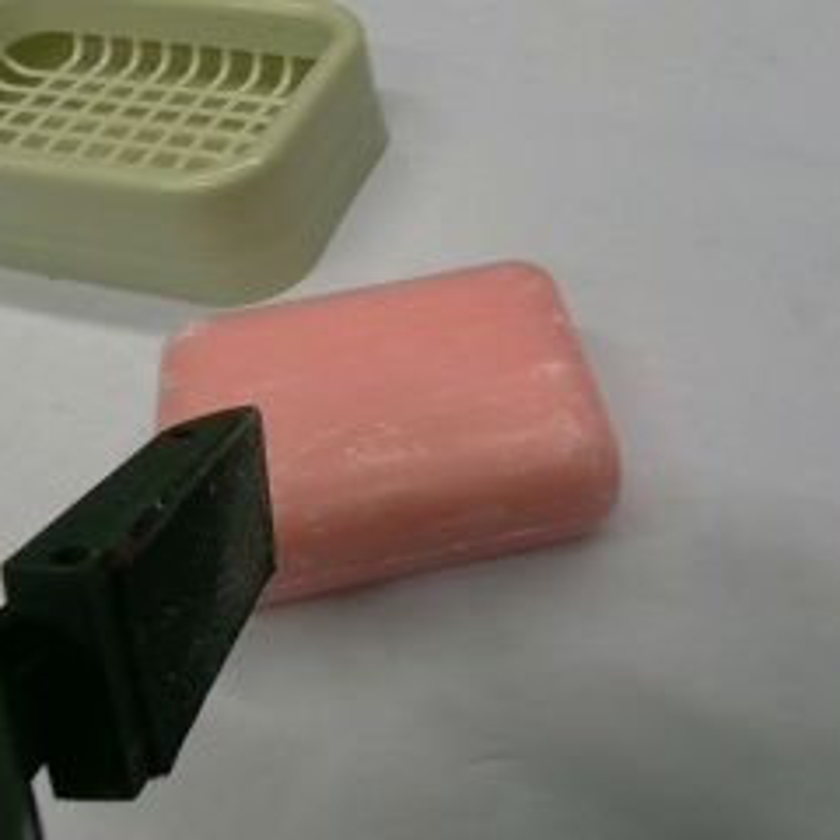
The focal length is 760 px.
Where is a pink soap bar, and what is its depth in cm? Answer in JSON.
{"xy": [442, 449], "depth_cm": 12.2}
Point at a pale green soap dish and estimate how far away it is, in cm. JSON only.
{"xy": [127, 145], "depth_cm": 19.5}
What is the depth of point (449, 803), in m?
0.12
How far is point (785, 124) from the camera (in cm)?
21.8
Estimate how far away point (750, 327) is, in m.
0.17
